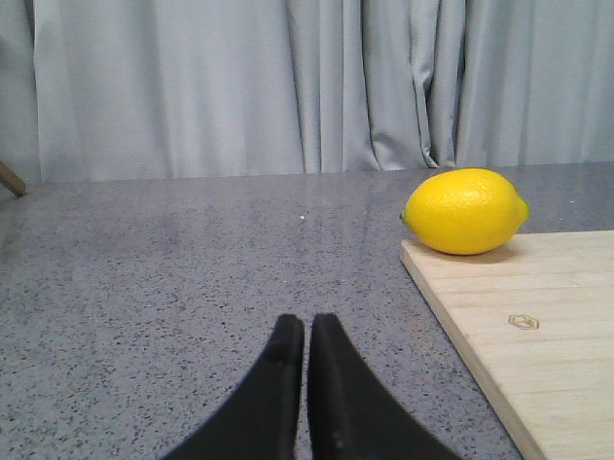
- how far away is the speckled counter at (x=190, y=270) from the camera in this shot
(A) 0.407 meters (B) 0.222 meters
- (A)
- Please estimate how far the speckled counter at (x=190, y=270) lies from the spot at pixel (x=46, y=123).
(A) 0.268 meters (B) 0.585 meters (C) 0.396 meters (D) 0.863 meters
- (C)
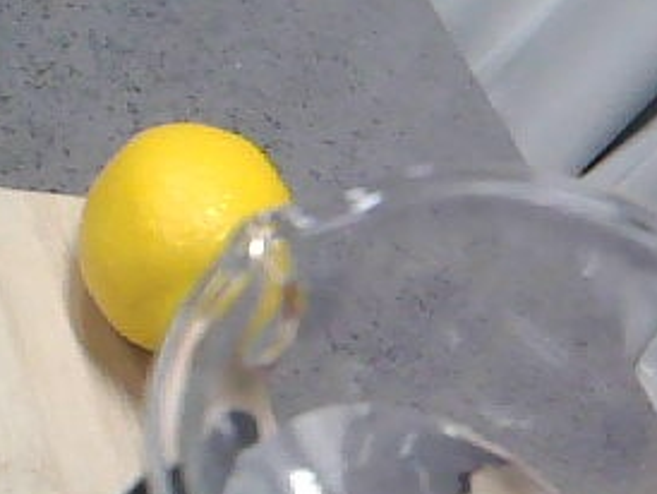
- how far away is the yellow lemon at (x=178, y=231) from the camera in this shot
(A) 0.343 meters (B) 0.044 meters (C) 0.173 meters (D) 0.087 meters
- (A)
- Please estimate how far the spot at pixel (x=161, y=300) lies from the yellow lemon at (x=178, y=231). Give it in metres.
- 0.020 meters
